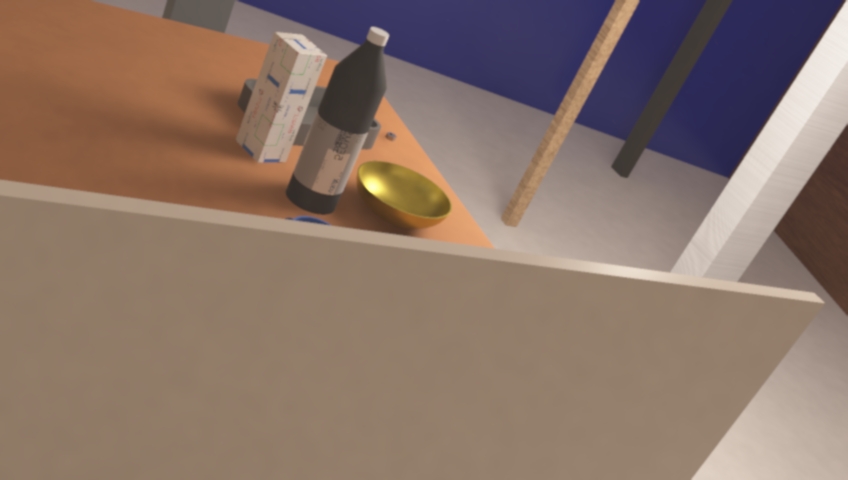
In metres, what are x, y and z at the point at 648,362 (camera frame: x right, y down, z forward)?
(0.256, 0.140, 1.056)

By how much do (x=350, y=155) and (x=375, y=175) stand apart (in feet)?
0.625

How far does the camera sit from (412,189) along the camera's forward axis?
66.49 inches

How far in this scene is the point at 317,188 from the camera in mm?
1492

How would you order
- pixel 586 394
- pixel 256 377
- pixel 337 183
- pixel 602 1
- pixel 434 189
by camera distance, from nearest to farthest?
pixel 256 377 < pixel 586 394 < pixel 337 183 < pixel 434 189 < pixel 602 1

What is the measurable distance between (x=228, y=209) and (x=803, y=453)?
7.382 feet

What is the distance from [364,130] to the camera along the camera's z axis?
4.798 ft

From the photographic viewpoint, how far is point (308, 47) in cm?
152.9

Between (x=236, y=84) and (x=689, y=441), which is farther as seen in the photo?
(x=236, y=84)

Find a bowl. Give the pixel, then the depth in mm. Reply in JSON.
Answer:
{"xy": [402, 195], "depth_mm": 1682}

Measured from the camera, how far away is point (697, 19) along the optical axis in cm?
417.3

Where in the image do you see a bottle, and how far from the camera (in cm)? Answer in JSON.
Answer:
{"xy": [340, 127], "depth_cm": 144.1}

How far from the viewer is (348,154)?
1472mm

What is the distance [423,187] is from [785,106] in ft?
5.255

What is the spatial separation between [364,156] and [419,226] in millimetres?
282

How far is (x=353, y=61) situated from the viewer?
1.413 m

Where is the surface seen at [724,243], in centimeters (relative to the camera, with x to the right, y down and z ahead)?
(95.5, 1.1, 294.4)

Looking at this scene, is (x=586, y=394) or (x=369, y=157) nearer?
(x=586, y=394)

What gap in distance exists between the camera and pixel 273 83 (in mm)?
1538
